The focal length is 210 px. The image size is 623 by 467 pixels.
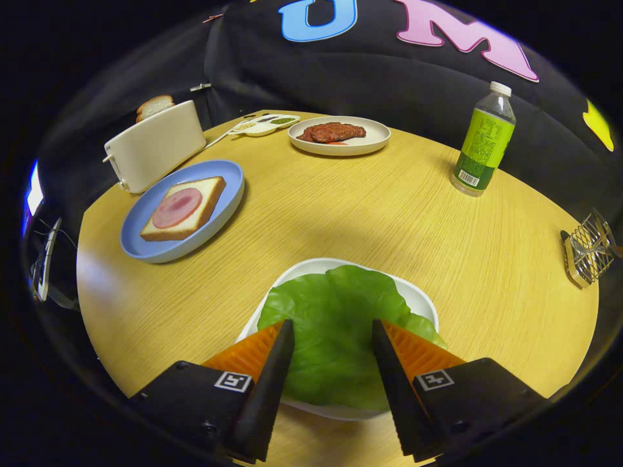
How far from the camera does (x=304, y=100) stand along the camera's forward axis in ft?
1.946

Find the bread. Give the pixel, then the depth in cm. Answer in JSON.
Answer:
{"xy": [204, 215], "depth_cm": 24.0}

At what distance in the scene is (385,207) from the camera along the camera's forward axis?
0.245 metres

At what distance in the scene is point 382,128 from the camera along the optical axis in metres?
0.374

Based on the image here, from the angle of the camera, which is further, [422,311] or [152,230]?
[152,230]

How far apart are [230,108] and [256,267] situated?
1064 millimetres

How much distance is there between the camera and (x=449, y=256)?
0.617ft

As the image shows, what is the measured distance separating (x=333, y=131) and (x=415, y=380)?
0.428 m

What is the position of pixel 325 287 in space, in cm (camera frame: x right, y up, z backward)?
(1.0, -4.6, -15.4)

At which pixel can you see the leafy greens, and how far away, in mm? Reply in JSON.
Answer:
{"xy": [333, 325], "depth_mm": 135}

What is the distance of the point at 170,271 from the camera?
0.210 meters

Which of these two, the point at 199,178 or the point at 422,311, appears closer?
the point at 422,311

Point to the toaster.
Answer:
[156,152]

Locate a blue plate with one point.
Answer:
(139, 243)

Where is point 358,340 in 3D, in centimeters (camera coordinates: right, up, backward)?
(3.0, -8.4, -12.5)

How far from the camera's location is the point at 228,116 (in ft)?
2.870

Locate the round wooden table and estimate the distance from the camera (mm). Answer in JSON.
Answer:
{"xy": [370, 215], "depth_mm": 238}

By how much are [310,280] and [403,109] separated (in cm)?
52.4

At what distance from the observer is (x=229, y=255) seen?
21.7cm

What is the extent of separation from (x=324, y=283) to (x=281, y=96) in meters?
0.809

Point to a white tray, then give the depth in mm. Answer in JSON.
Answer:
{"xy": [418, 296], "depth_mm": 153}

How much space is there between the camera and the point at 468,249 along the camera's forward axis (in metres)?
0.190

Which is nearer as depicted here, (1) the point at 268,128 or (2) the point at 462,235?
(2) the point at 462,235
